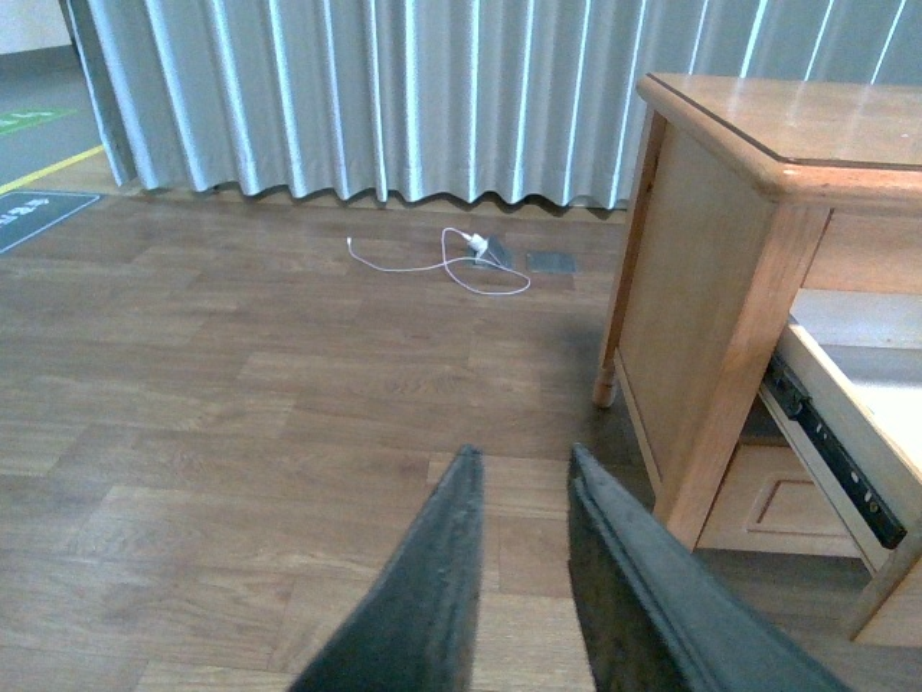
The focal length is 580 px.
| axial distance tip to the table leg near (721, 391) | 32.2cm |
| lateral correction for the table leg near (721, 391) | Right |
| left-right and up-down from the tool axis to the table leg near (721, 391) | Right: 20.9cm, down: 20.1cm |
